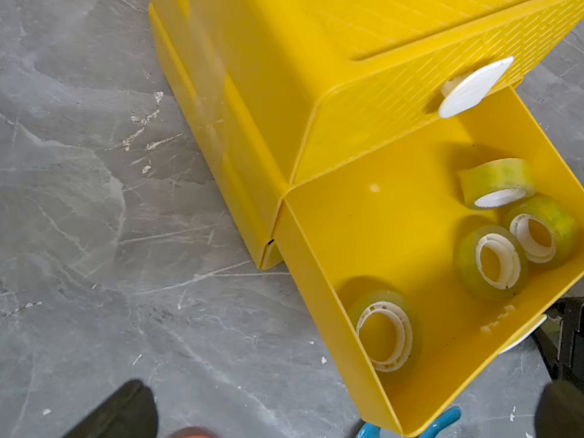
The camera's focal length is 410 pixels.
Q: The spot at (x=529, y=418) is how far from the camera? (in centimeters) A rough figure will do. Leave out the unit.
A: 33
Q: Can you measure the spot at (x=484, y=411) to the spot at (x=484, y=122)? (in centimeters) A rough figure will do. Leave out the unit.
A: 22
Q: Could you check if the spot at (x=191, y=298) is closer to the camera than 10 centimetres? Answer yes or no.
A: No.
